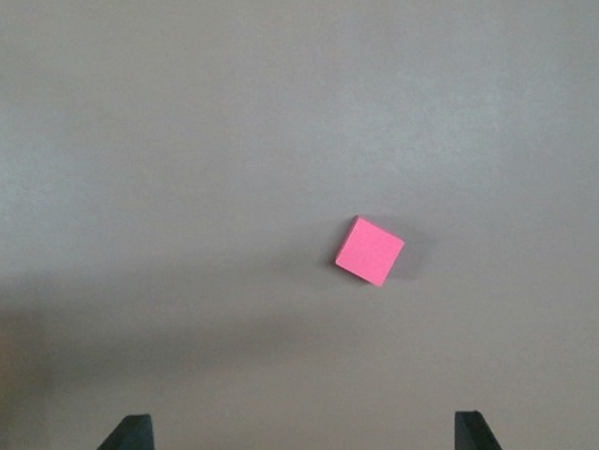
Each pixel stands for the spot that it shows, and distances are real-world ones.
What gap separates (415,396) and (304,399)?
0.144 metres

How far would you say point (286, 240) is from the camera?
646mm

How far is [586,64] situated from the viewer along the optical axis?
0.602m

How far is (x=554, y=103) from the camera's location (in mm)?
609

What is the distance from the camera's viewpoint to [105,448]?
0.422 ft

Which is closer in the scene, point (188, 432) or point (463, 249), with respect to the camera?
point (463, 249)

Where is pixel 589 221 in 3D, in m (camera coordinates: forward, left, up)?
(0.616, -0.365, 0.004)

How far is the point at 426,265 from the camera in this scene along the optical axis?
25.00 inches

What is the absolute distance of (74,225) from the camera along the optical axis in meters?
0.664

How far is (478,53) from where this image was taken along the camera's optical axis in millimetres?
612

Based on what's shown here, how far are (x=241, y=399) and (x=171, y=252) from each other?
0.210 m

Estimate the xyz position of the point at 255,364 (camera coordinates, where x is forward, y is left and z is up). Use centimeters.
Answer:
(66.1, 5.5, -18.0)

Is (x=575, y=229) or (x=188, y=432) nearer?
(x=575, y=229)

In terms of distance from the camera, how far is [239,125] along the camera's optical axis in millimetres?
640

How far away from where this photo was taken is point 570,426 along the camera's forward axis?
2.087ft

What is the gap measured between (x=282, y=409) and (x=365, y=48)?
46.8 cm

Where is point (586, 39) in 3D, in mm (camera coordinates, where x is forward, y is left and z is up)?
(600, -351, 227)

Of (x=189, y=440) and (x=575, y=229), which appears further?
(x=189, y=440)

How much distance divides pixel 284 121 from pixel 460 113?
0.217 m

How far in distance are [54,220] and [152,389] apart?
0.249m

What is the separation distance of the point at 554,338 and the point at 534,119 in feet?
0.914
